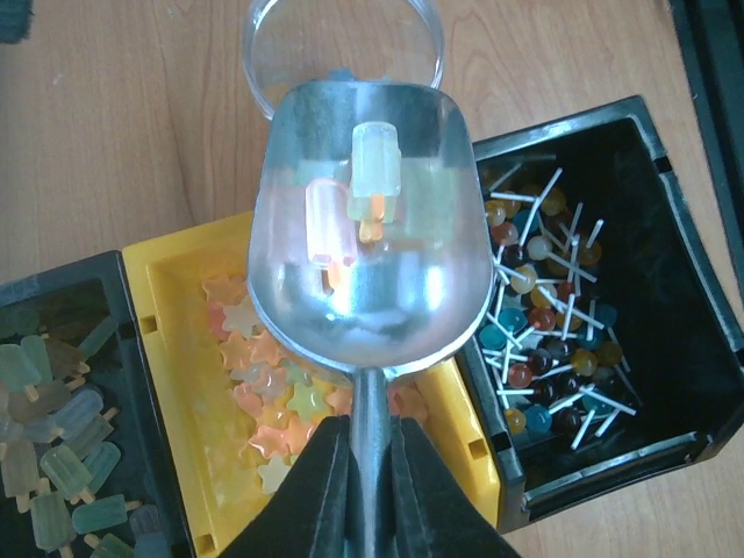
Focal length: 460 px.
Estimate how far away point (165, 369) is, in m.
0.183
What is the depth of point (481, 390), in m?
0.185
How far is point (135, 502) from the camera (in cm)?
24.4
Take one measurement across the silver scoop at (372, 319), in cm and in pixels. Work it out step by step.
True size ≈ 4.8 cm
Edge pixels: (258, 309), (474, 329)
Size in the image = √((474 − 258)² + (329 − 309)²) = 217 px
